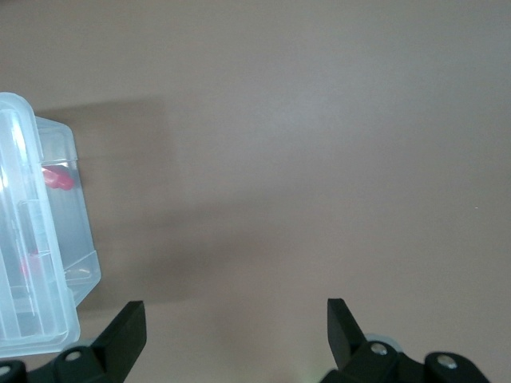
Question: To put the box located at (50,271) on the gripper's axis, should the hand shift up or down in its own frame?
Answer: Down

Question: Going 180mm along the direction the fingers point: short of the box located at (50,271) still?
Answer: Yep

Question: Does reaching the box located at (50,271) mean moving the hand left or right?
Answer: left

